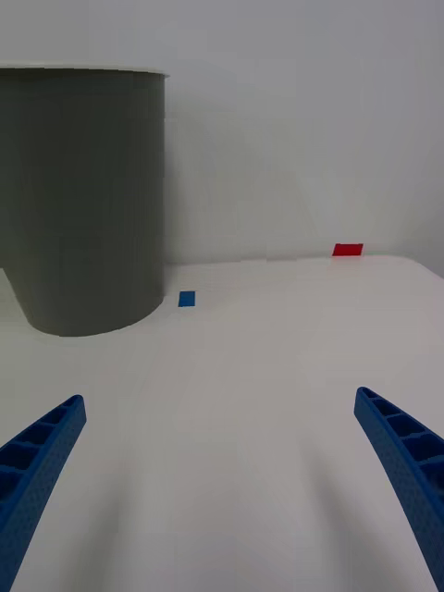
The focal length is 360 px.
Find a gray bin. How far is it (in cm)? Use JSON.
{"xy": [83, 194], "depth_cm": 29.4}
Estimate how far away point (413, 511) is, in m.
0.099
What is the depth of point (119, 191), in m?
0.308
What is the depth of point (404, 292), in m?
0.435
